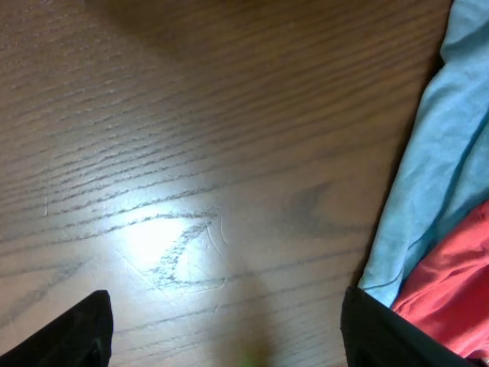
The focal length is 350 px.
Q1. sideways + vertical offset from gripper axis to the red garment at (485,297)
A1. 18.9 centimeters to the right, then 10.3 centimeters down

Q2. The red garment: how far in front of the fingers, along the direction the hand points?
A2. 12.5 centimeters

